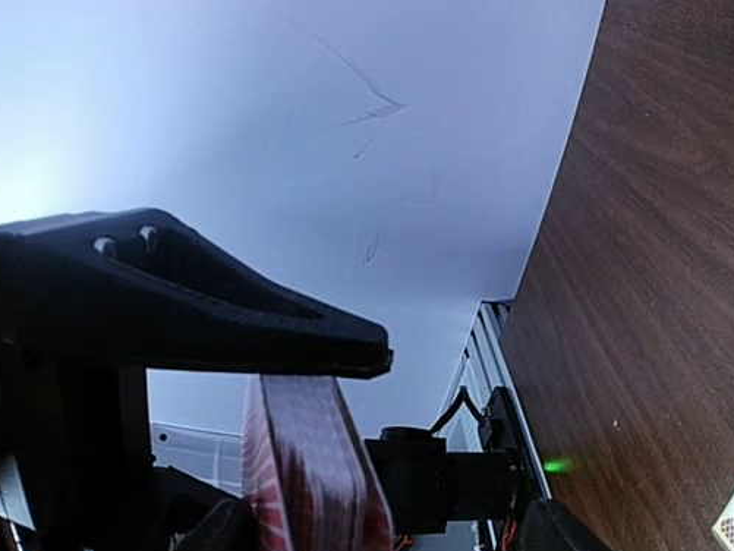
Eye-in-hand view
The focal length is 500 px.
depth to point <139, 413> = 14 centimeters
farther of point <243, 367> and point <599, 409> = point <599, 409>
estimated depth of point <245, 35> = 40 centimeters
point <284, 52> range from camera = 41 centimeters
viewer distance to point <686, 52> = 23 centimeters
